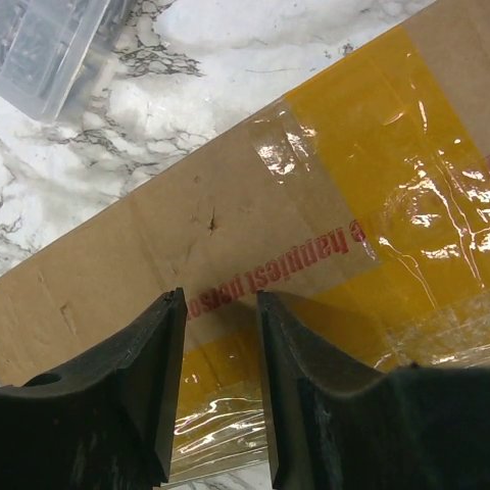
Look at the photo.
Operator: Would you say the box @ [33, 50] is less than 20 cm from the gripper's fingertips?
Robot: nope
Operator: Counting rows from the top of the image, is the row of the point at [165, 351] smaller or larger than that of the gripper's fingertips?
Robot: larger
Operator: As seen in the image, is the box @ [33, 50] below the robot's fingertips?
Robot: nope
